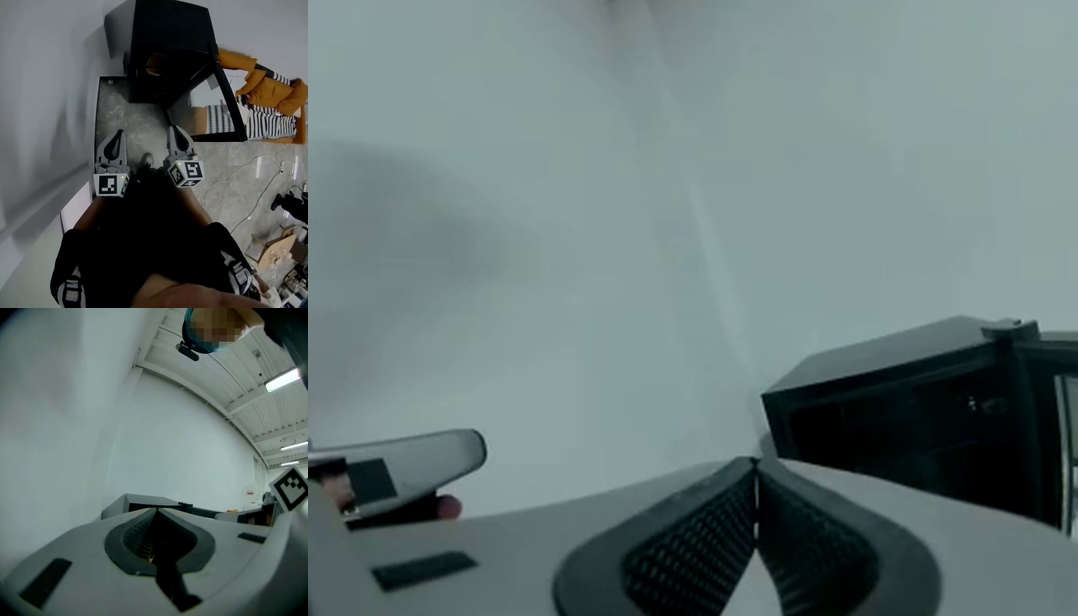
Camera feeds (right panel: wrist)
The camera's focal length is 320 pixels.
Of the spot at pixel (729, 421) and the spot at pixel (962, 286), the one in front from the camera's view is the spot at pixel (962, 286).
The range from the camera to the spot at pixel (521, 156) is 67.7 cm.
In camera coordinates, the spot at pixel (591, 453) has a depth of 61.0 cm.
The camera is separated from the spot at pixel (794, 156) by 76.6 cm.
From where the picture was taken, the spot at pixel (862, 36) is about 64.7 cm away.
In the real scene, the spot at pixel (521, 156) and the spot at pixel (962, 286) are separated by 107.5 cm, point to point.
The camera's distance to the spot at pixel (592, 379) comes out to 67.0 cm.
